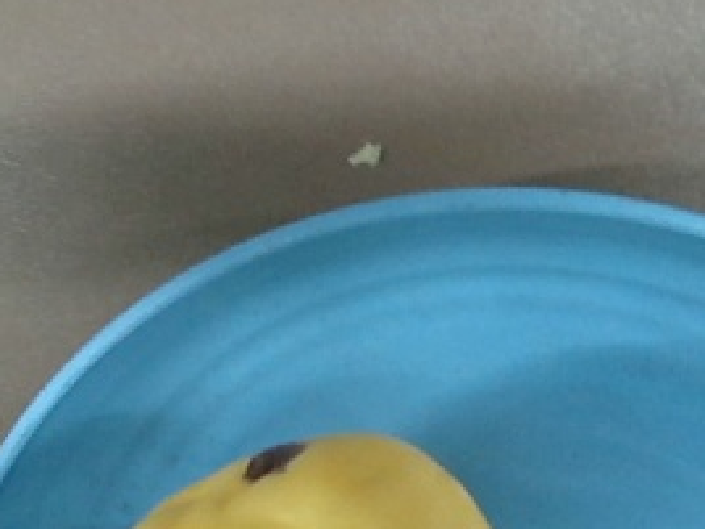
Q1. Please tell me the depth of pixel (x=169, y=367) as seen from the camera. (in millimeters)
A1. 166

Q2. Which is the more faraway one, pixel (x=532, y=459) or pixel (x=285, y=527)?
A2. pixel (x=532, y=459)

Q3. So how far away from us is pixel (x=298, y=382) in this picture? (in millimeters)
A3. 171

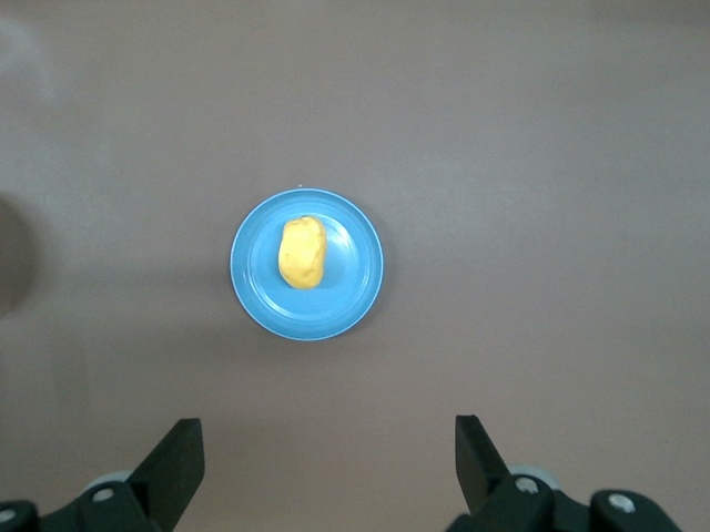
Q4. Please tell me the depth of the plate at (x=357, y=278) as seen from the camera. (in millimeters)
A4. 569

Q5. So how far away from us is pixel (x=346, y=456) in this picture? (in millimeters)
A5. 592

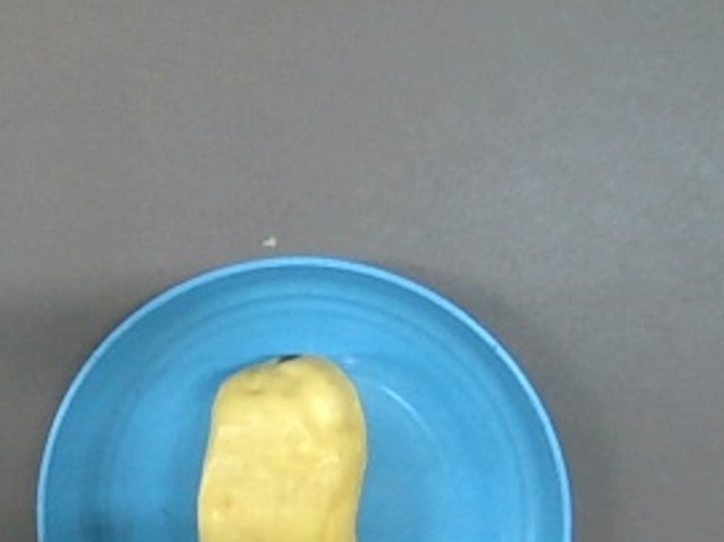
Q6. Please tell me the depth of the potato at (x=281, y=487) as seen from the camera. (in millimeters)
A6. 340

Q7. So how far away from us is pixel (x=265, y=220) in this picture? (in millimeters)
A7. 394

